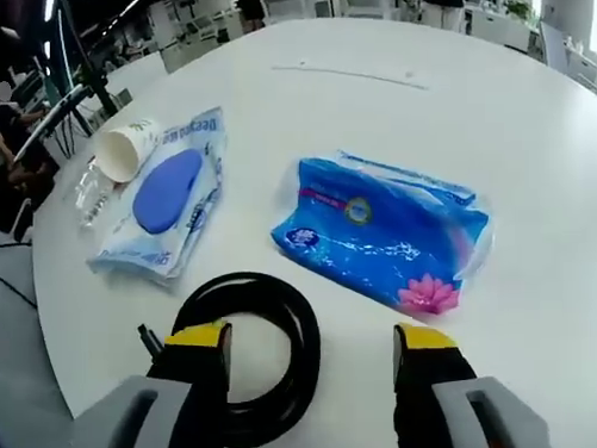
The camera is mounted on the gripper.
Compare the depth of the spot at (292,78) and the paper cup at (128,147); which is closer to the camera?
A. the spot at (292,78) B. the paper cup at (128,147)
B. the paper cup at (128,147)
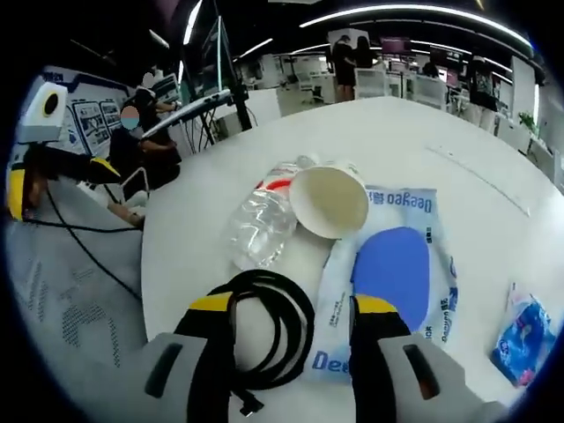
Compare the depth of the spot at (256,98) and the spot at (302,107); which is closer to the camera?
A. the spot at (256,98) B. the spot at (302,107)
A. the spot at (256,98)
